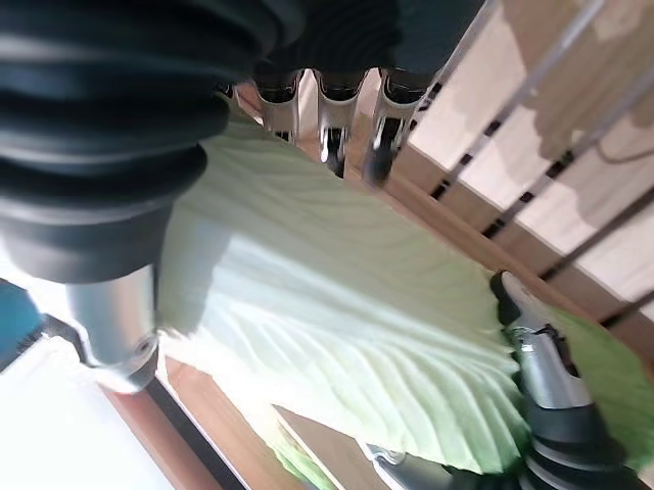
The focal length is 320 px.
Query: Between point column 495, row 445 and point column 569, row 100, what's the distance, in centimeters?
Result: roughly 36 cm
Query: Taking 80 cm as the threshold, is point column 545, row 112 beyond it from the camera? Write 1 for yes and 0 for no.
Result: 0
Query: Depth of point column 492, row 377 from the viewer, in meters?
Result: roughly 0.15 m
